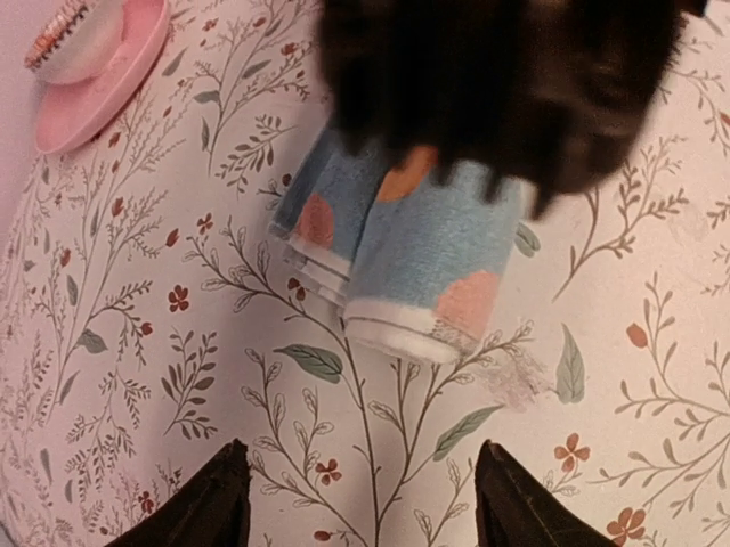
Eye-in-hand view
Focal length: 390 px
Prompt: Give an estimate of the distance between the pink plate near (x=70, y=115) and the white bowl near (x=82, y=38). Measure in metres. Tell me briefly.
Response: Estimated: 0.08 m.

